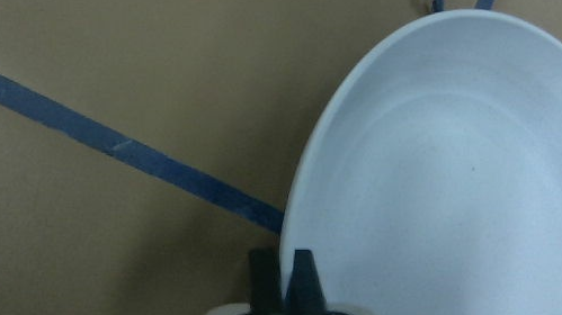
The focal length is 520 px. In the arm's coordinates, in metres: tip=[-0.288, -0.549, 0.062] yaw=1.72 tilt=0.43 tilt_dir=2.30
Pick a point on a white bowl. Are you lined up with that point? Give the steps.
White bowl: at (443, 207)
Spot straight below the gripper: (216, 248)
Offset right in the picture ≈ 0.084 m
Offset up in the picture ≈ 0.016 m
Picture right, in the arm's axes = (cos(yaw), sin(yaw)) = (cos(1.72), sin(1.72)) = (-0.149, 0.989)
Picture up, in the arm's axes = (-sin(yaw), cos(yaw)) = (-0.989, -0.149)
Move = offset right × picture right + offset up × picture up = 0.084 × (-0.149, 0.989) + 0.016 × (-0.989, -0.149) = (-0.028, 0.081) m
New position = tip + move = (-0.288, -0.549) + (-0.028, 0.081) = (-0.316, -0.468) m
Length of the move = √((-0.028)² + 0.081²) = 0.086 m
Lined up (within 0.02 m)? 0.086 ≥ 0.02, so no
